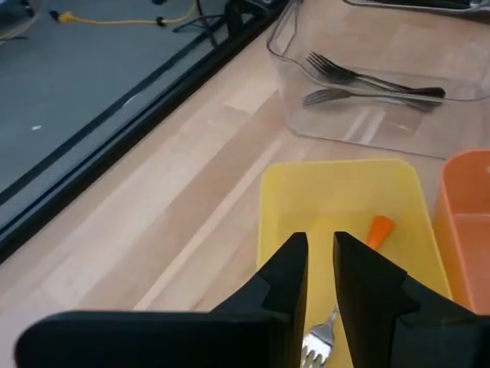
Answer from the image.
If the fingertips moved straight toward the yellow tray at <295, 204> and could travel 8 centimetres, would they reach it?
no
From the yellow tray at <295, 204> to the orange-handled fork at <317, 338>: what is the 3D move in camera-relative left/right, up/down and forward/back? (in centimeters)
right by 1.5 centimetres; down by 9.4 centimetres; back by 7.1 centimetres
